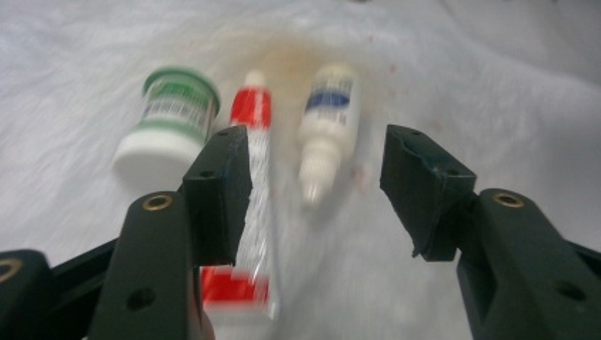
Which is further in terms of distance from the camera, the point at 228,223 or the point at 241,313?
the point at 241,313

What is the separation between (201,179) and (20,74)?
0.20 metres

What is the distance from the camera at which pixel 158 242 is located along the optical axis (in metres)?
0.06

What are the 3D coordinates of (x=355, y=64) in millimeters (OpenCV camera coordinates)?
(39, -76, 220)

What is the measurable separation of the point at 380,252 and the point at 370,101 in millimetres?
102

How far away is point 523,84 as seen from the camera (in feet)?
0.71

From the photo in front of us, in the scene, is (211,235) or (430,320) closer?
(211,235)

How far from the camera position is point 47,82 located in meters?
0.19

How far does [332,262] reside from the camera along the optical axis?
0.446 feet

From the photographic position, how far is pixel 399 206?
100 millimetres

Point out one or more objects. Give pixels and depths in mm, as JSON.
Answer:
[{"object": "green label", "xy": [167, 123], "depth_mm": 132}, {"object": "blue label", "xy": [329, 99], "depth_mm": 168}]

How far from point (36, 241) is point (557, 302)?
0.584 ft

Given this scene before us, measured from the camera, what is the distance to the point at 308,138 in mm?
164

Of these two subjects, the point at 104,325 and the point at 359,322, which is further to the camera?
the point at 359,322

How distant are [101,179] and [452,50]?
25.3cm

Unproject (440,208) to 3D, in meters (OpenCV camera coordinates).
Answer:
(0.036, 0.010, 0.079)

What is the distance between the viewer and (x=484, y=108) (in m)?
0.20

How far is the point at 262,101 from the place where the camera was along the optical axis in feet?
0.55
